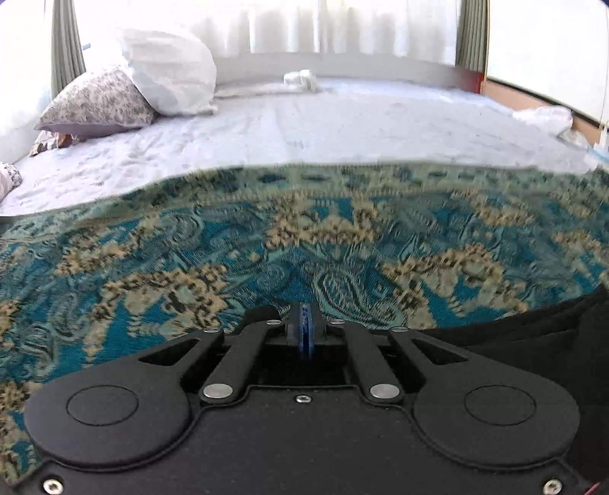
Prompt: does pixel column 451, row 103 exceed 510mm in distance from the camera
Return a boolean.
Response: true

Prompt: Give a pixel on a bed, and its distance along the optical axis in millimetres.
Response: column 343, row 126, 550mm

